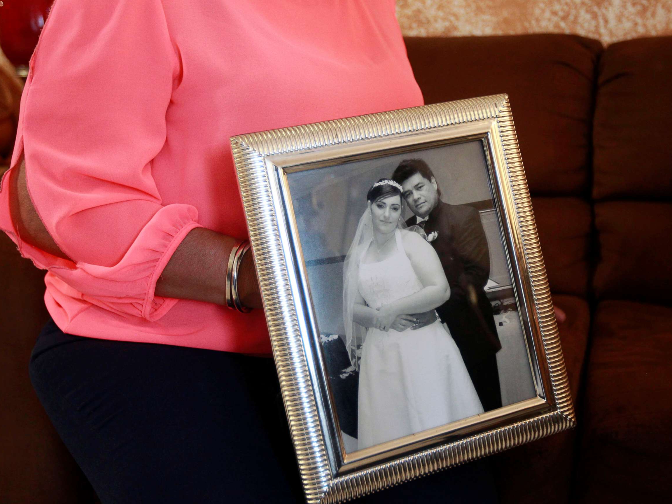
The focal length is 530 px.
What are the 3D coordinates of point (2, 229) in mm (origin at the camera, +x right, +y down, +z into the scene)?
(-441, -30, 714)

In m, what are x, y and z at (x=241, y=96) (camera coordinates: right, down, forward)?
(-0.12, -0.19, 0.66)

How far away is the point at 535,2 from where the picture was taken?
153 centimetres

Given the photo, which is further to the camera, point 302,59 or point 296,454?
point 302,59

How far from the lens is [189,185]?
2.29 feet

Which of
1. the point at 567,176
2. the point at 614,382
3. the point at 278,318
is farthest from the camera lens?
the point at 567,176

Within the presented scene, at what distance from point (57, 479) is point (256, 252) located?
673 mm

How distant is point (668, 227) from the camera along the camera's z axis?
3.95ft

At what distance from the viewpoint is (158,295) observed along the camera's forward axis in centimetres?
69

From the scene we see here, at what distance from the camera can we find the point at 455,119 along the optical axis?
0.62m

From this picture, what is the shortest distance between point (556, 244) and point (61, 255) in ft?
3.54

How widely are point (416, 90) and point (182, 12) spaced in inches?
15.6

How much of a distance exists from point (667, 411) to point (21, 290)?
3.81ft

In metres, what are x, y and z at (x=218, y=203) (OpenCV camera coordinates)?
(-0.16, -0.06, 0.70)

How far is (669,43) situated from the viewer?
4.07ft

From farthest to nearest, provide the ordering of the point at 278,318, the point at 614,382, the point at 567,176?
1. the point at 567,176
2. the point at 614,382
3. the point at 278,318

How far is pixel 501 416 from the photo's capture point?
2.02ft

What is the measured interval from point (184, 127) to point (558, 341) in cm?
54

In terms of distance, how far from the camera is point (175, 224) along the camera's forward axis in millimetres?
647

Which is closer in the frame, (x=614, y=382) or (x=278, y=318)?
(x=278, y=318)

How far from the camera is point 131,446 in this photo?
2.15ft

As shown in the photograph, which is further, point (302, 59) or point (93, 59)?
point (302, 59)

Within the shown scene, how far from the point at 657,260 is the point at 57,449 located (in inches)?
51.4
